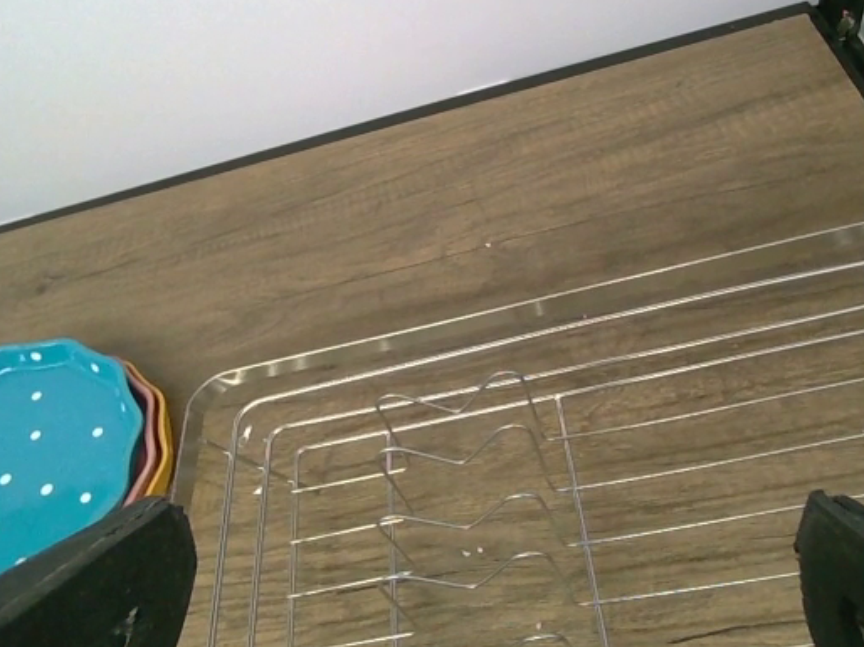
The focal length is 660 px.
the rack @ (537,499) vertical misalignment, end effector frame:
0.201 metres down
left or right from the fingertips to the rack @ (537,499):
Right
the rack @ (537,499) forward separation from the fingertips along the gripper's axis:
0.231 metres
